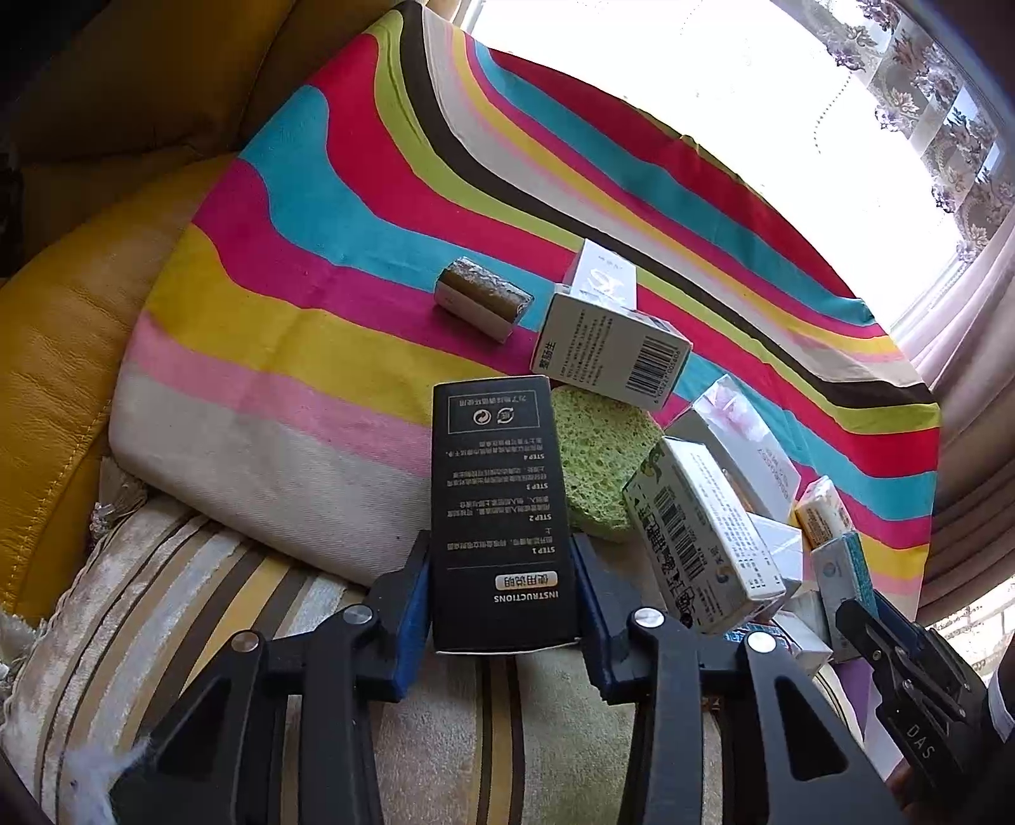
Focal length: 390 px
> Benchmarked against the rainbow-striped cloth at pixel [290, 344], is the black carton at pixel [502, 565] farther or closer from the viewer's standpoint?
closer
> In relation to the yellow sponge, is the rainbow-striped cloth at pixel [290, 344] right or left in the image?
left
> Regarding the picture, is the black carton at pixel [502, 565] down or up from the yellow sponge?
down
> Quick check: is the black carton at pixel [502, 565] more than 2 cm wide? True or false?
true
